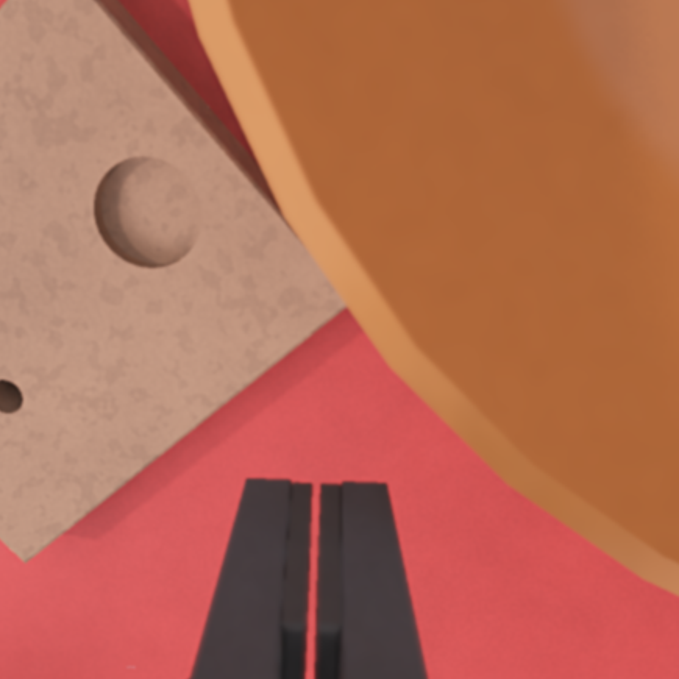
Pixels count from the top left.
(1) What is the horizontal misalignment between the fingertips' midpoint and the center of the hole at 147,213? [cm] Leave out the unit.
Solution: 4.2
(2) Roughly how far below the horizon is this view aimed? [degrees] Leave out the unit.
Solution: 72
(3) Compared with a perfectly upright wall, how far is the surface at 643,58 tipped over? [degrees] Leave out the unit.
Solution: 80
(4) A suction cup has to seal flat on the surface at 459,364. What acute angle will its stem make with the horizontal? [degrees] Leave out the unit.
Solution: 21
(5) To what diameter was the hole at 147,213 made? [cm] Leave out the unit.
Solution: 1.7
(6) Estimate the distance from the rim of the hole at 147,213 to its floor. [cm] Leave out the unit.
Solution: 0.3
